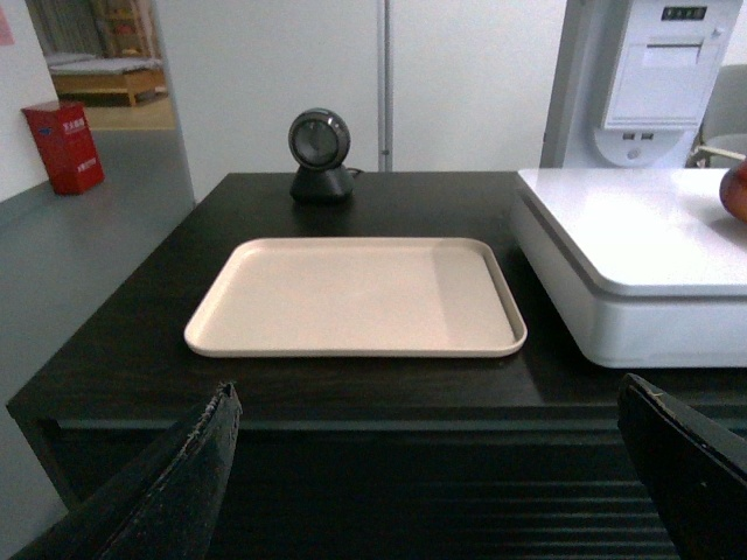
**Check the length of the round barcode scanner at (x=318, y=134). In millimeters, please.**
roughly 134 millimeters

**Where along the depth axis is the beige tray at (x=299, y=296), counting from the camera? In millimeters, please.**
roughly 483 millimeters

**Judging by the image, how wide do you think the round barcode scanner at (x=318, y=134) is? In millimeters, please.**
roughly 79 millimeters

